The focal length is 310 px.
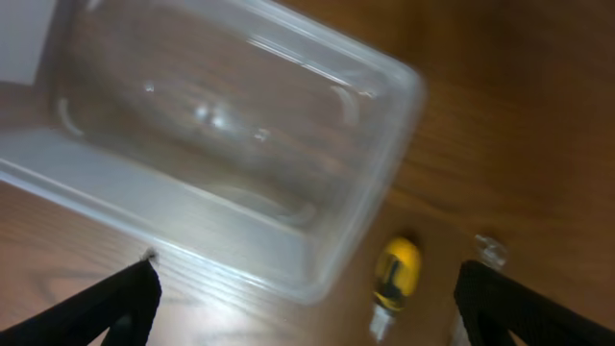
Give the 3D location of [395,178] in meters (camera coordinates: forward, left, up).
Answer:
(0.323, -0.094, -0.007)

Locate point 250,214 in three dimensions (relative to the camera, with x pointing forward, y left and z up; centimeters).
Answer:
(32.9, 5.7, -4.6)

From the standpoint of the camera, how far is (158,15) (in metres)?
0.29

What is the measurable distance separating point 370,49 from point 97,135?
28.6cm

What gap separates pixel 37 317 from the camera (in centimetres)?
6.0

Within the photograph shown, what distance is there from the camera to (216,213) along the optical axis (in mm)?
328

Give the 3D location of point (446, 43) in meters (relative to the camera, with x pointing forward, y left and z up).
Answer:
(0.299, -0.137, 0.124)

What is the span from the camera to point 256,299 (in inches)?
13.64

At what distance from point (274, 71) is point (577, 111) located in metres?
0.31

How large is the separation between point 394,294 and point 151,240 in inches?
10.32

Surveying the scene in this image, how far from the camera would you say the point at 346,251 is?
13.25 inches

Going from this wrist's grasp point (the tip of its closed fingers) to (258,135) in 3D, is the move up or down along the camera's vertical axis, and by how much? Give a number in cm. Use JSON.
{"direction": "up", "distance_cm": 7.1}

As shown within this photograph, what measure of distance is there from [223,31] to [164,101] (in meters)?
0.09

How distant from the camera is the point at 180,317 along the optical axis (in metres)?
0.35

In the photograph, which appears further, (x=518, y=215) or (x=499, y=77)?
(x=518, y=215)

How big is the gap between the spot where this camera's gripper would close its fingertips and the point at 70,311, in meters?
0.06

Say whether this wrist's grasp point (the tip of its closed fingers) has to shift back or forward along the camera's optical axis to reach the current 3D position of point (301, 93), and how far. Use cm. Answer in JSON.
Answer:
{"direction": "forward", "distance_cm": 21.2}

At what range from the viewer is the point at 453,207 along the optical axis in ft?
1.08

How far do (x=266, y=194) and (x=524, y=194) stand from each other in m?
0.27

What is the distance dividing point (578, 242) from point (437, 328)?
177 millimetres

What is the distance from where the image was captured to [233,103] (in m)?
0.31

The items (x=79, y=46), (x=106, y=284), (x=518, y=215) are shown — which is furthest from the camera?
(x=518, y=215)

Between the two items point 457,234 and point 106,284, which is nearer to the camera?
point 106,284

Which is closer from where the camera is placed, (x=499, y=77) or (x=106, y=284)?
(x=106, y=284)

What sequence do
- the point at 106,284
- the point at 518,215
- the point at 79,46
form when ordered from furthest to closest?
the point at 518,215, the point at 79,46, the point at 106,284

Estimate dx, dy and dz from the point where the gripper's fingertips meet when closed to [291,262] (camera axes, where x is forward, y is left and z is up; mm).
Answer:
(244, 14, -64)

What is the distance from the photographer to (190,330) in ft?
1.16
